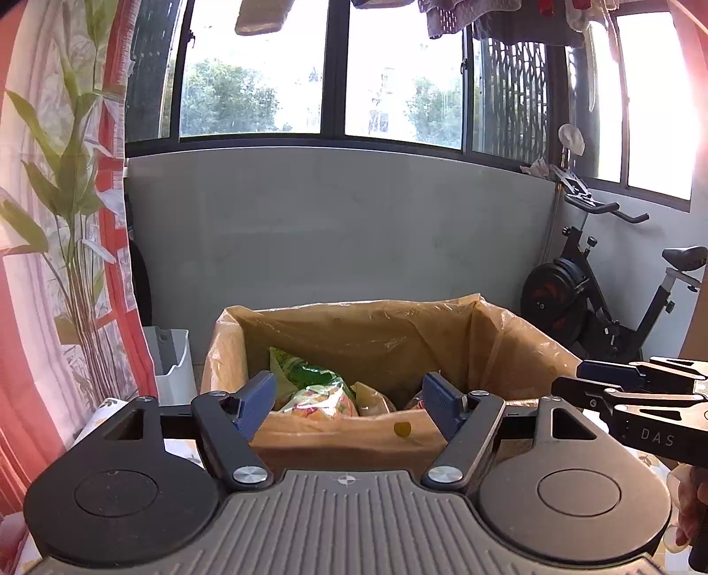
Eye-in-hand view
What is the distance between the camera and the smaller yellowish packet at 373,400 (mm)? ~299 mm
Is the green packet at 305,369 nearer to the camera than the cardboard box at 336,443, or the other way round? the cardboard box
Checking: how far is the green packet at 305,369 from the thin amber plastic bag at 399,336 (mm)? ~115 mm
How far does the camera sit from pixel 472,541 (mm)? ~42 mm
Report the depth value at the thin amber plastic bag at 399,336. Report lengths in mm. ~373 mm
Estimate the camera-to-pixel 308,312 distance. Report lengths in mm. ~352 mm
